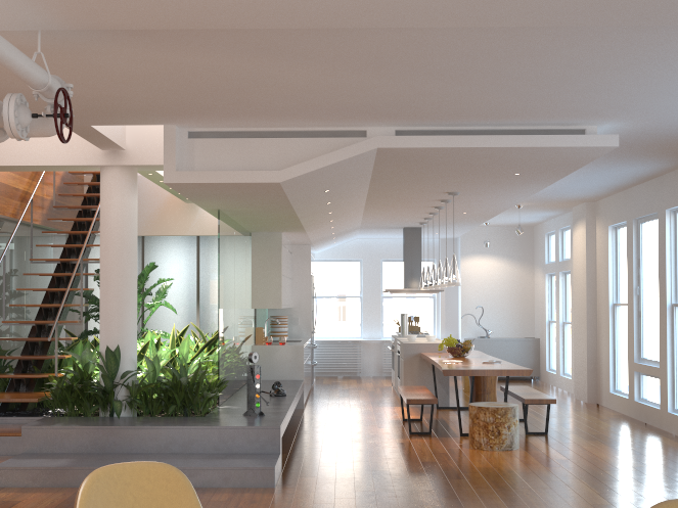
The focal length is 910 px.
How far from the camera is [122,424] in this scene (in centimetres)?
733

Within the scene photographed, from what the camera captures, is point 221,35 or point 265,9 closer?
point 265,9

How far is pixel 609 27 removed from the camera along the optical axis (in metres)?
4.48

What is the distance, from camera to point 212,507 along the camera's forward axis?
5.98 m

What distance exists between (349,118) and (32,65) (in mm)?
2960

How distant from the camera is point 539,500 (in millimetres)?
6209

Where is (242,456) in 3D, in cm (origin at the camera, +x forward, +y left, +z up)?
(709, 76, -160)

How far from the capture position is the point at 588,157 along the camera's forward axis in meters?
7.37

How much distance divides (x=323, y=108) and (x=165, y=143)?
52.3 inches

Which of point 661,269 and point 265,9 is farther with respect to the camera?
point 661,269

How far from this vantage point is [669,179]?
31.2 ft

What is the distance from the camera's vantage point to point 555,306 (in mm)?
14530

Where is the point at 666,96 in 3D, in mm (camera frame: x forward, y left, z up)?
(5996, -2139, 1028)

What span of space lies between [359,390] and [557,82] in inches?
352

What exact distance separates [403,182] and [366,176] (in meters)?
0.68

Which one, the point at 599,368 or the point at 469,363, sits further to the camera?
the point at 599,368

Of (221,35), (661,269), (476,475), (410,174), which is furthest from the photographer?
(661,269)

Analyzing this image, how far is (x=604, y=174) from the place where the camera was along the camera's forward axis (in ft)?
31.5

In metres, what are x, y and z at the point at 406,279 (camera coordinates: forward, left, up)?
(14.06, -1.04, -0.40)

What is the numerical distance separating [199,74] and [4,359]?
4820mm

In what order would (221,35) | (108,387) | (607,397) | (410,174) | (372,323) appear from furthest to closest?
(372,323) > (607,397) > (410,174) > (108,387) > (221,35)

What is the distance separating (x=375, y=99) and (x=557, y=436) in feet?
15.3

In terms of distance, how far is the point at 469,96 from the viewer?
596cm
